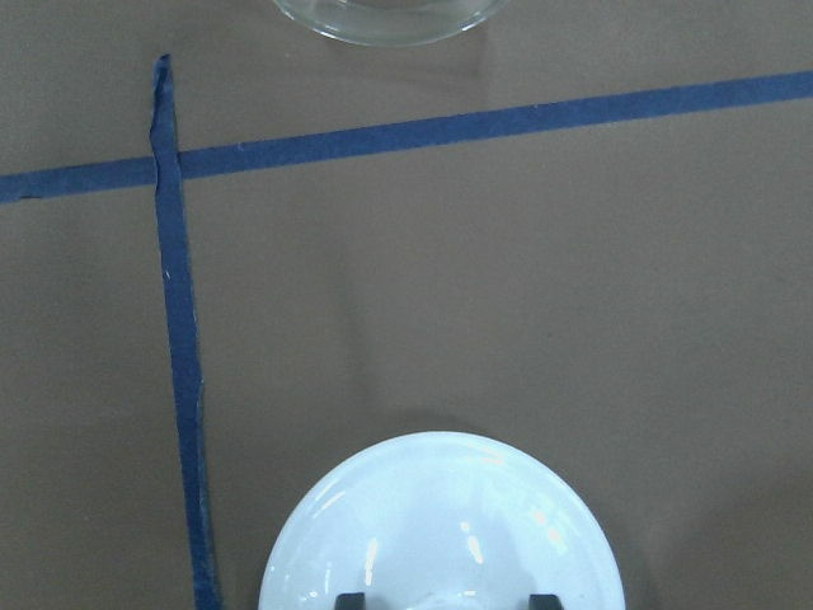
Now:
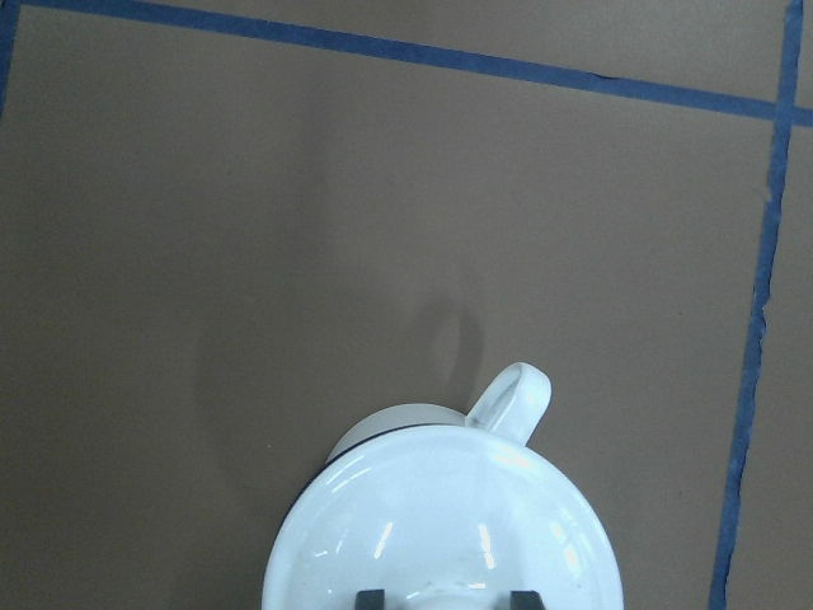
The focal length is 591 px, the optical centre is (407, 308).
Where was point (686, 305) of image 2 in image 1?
out of view
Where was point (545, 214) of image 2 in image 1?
out of view
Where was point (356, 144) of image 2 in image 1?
[715, 240]
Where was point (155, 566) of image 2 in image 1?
out of view
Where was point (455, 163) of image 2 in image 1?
out of view
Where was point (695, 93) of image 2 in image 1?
out of view
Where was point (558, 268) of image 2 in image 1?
out of view
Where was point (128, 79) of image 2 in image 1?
[370, 243]
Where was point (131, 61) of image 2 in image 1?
[366, 217]
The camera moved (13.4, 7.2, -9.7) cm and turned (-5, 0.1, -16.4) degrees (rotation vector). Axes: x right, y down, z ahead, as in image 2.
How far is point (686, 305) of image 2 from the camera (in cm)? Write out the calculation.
In image 1: out of view, so can't triangulate
Depth ≈ 30.1 cm
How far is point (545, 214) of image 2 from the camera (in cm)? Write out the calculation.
In image 1: out of view, so can't triangulate
Depth ≈ 29.9 cm
